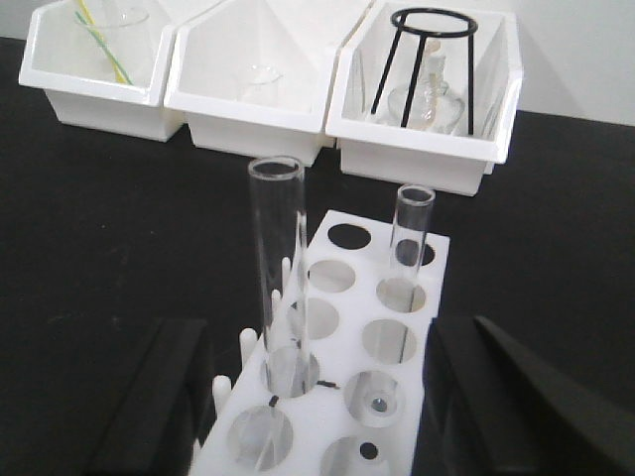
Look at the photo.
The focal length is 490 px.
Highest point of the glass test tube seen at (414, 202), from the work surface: 15 centimetres.
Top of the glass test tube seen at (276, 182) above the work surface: 18 centimetres.
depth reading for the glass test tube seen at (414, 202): 20 centimetres.
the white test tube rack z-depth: 18 centimetres.
